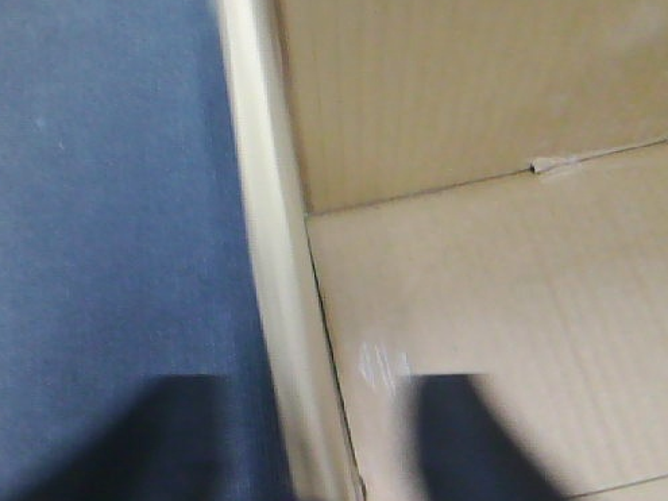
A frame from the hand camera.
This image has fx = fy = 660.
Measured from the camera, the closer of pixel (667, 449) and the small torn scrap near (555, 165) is pixel (667, 449).
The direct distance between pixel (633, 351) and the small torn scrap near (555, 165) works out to 9 cm.
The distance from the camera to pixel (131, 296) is 32 cm.
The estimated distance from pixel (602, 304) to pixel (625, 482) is 8 cm.
